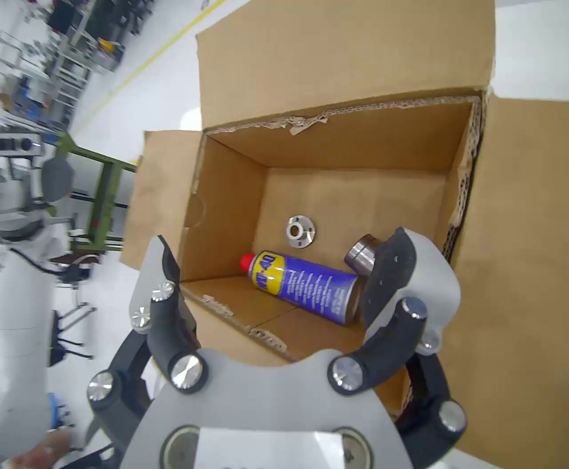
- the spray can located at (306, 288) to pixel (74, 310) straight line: 340.1 cm.
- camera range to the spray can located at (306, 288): 28.5 cm.
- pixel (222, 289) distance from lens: 32.7 cm.
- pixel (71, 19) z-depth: 264.7 cm.
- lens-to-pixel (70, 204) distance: 139.8 cm.
